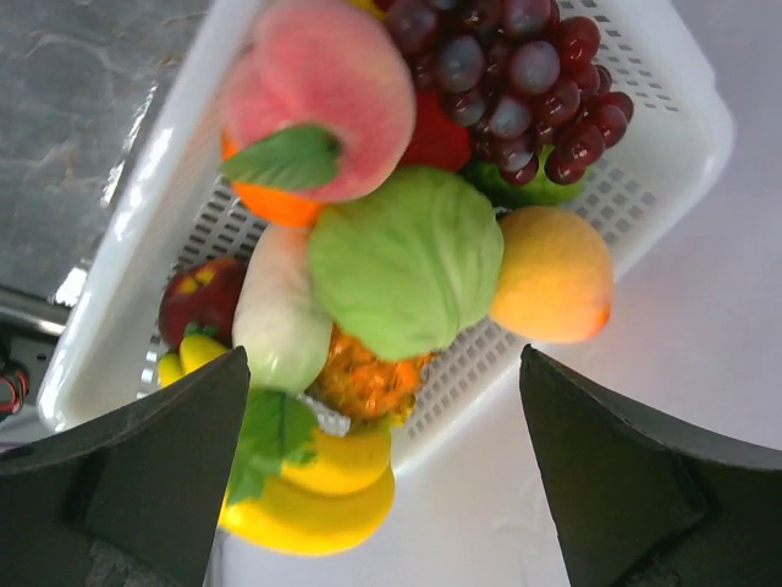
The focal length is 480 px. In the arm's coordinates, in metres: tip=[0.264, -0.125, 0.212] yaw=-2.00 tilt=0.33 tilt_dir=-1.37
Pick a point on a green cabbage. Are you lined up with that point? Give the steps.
Green cabbage: pixel (406, 257)
Going straight down, the gripper lands at: (328, 216)
Offset right in the image ≈ 0.029 m
Offset up in the image ≈ -0.010 m
Image right, in the arm's axes = (cos(yaw), sin(yaw)) = (cos(-2.00), sin(-2.00)) = (-0.416, -0.909)
Image up, in the arm's axes = (-sin(yaw), cos(yaw)) = (0.909, -0.416)
Move = offset right × image right + offset up × image up = 0.029 × (-0.416, -0.909) + (-0.010) × (0.909, -0.416) = (-0.021, -0.022) m
New position = tip + move = (0.264, -0.125) + (-0.021, -0.022) = (0.243, -0.147) m
Distance to move = √((-0.021)² + (-0.022)²) = 0.030 m
Lined up (within 0.02 m)? 0.030 ≥ 0.02, so no
